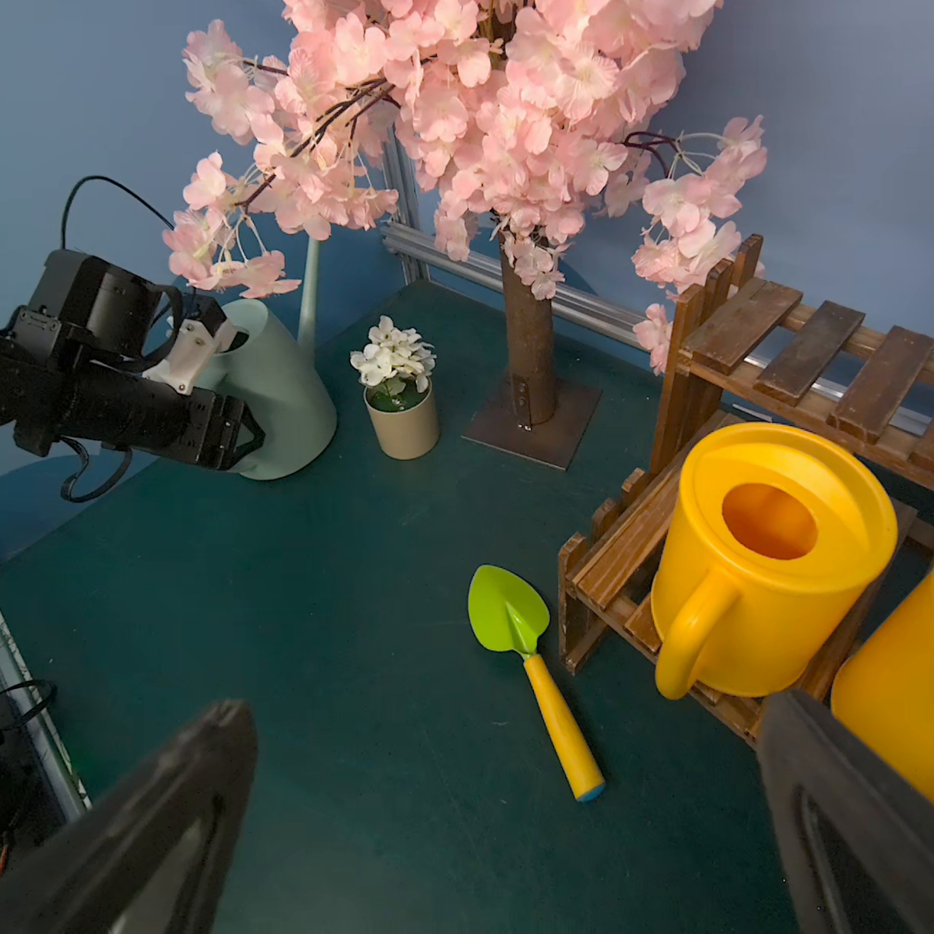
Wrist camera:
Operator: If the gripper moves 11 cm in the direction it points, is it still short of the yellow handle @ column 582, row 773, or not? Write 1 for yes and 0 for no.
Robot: 1
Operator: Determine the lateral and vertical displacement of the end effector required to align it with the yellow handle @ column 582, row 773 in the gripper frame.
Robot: 7.6 cm to the right, 30.4 cm down
